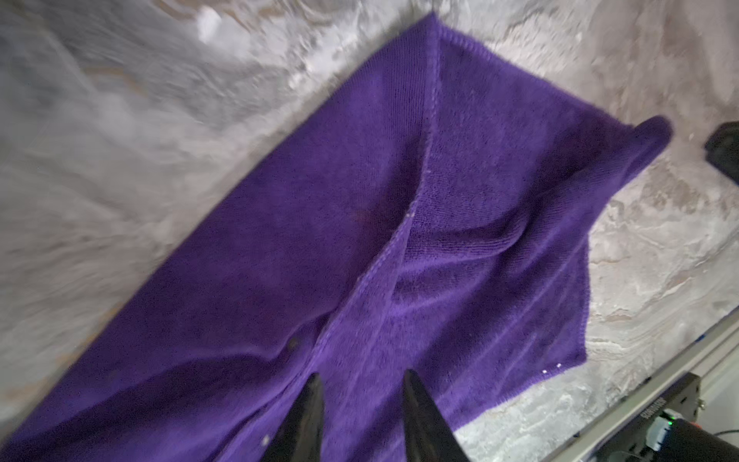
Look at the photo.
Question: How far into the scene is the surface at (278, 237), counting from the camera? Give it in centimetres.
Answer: 12.4 centimetres

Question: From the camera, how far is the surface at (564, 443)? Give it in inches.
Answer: 9.8 inches

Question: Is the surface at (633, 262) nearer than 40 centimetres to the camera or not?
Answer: yep

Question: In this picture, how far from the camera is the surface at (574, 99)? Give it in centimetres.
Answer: 19.0 centimetres

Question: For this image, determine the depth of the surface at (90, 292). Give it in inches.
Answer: 4.1 inches

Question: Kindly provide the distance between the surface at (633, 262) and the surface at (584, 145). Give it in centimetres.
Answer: 14.3 centimetres

